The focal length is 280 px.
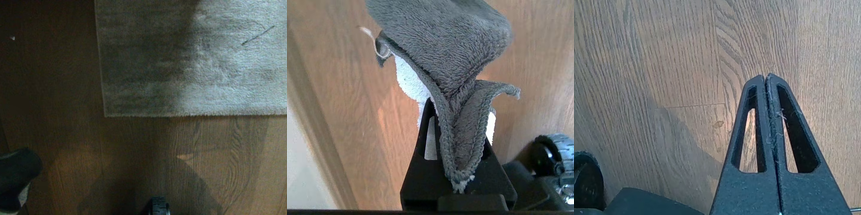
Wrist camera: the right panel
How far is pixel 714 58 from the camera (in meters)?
0.455

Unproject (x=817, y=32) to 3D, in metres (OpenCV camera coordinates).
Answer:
(0.153, -0.116, 0.418)

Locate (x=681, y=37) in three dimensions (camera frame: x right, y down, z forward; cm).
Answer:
(-5.6, -11.1, 44.6)

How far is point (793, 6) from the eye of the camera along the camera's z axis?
40.6 cm

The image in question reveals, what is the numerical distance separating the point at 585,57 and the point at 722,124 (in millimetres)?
253

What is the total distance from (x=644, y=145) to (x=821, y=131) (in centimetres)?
32.8

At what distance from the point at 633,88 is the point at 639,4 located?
14.0 cm

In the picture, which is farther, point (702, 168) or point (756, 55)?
point (702, 168)

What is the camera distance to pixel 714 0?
1.366ft

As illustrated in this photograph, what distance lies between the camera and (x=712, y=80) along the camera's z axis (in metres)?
0.472

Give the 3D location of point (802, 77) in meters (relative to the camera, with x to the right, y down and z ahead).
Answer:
(0.139, -0.049, 0.452)

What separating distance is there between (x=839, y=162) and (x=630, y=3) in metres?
0.450

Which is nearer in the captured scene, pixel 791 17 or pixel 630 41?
pixel 791 17

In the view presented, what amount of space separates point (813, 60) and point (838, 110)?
0.102 meters

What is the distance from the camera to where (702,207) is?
0.596 meters

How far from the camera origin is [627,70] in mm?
481

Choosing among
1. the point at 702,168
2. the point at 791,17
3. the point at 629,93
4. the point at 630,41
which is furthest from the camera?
the point at 702,168

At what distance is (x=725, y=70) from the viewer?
1.515ft

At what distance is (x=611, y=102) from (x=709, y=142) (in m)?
0.186

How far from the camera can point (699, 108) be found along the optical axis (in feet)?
1.632

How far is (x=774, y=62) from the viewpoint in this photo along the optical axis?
17.57 inches

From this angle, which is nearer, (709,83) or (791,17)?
(791,17)

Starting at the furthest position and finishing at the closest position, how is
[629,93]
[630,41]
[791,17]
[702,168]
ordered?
[702,168], [629,93], [630,41], [791,17]
